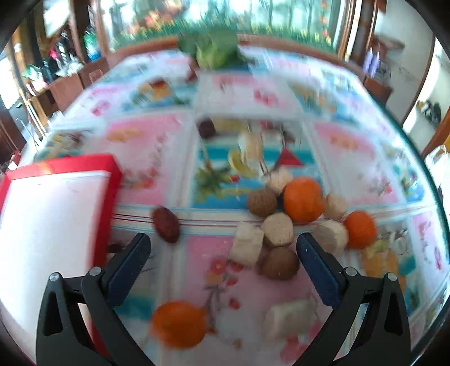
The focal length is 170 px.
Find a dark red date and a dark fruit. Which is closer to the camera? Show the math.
Dark red date: pixel (166, 224), depth ≈ 11.7 cm
Dark fruit: pixel (207, 128), depth ≈ 17.2 cm
Compare the depths: 11.7 < 17.2
Answer: dark red date
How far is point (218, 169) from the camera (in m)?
0.16
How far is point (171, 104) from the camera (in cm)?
22.4
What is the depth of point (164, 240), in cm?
12.1
